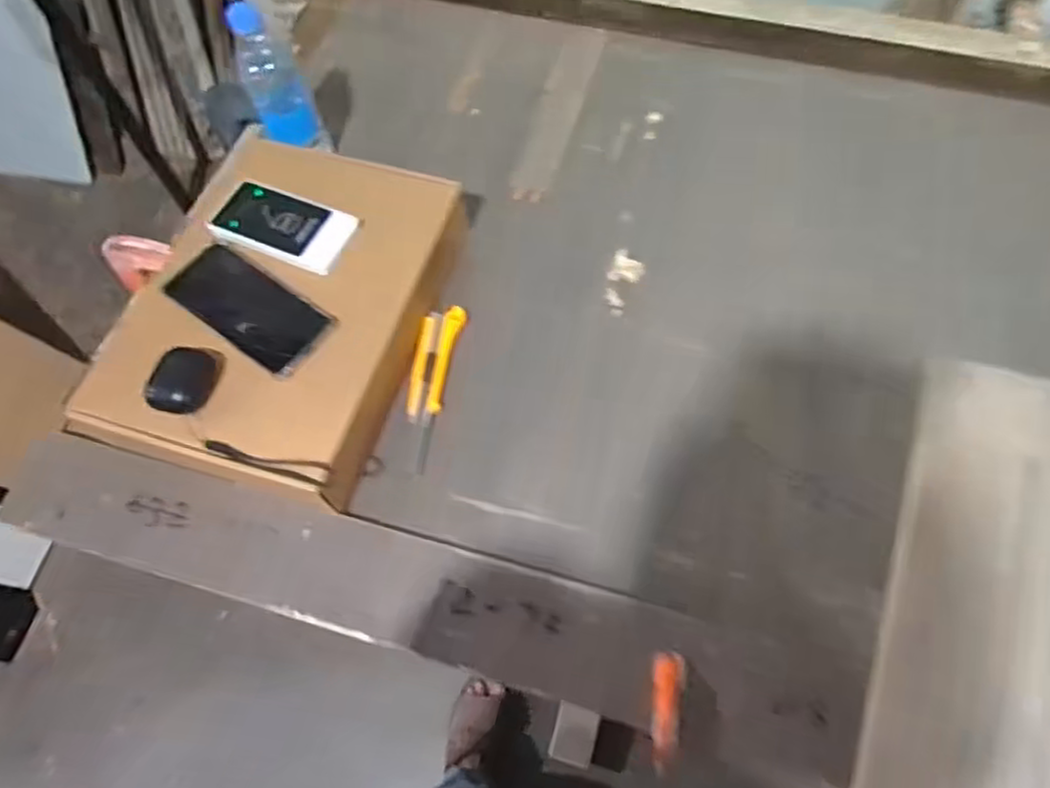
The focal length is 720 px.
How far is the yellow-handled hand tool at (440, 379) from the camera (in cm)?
74.0
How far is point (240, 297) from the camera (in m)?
0.676
